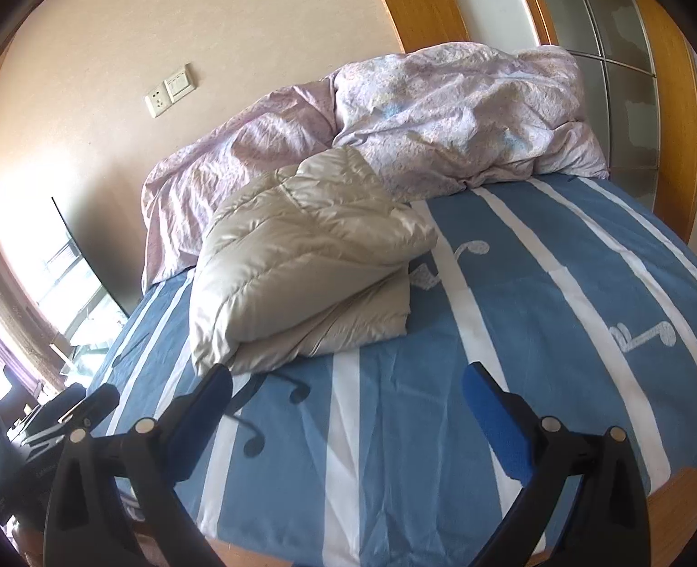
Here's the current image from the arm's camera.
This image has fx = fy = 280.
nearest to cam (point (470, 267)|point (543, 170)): Point (470, 267).
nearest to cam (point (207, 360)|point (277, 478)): Point (277, 478).
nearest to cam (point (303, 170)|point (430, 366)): Point (430, 366).
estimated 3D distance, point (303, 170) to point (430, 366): 30.7 centimeters.
